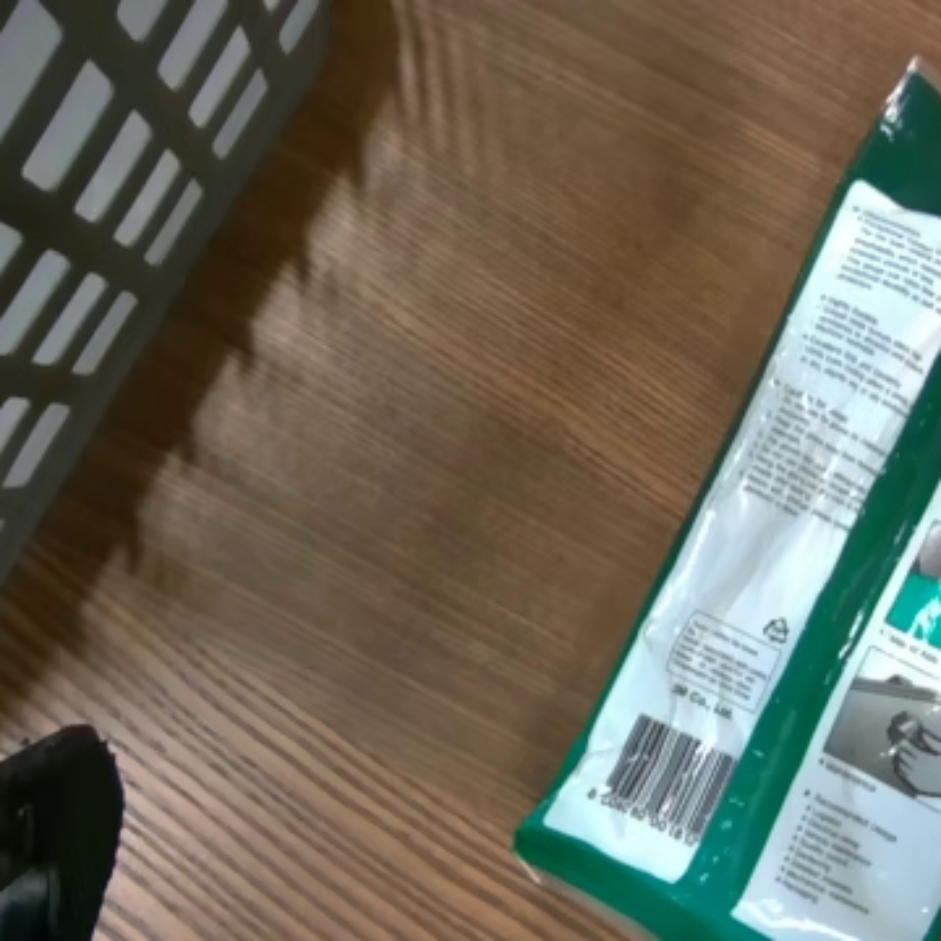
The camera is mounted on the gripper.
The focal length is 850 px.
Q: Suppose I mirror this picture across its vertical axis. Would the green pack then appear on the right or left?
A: left
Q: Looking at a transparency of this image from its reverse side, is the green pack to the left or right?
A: left
